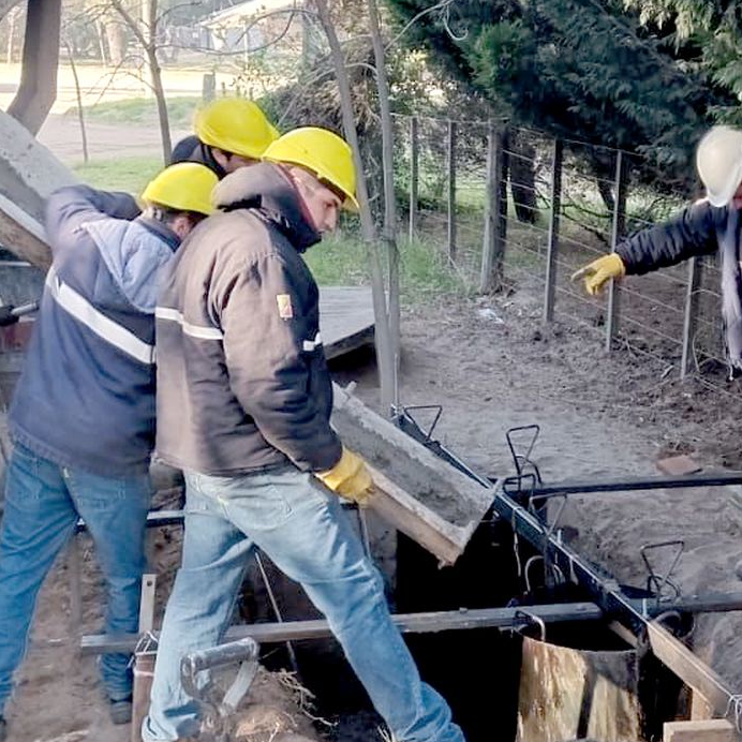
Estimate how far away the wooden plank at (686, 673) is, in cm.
429.3
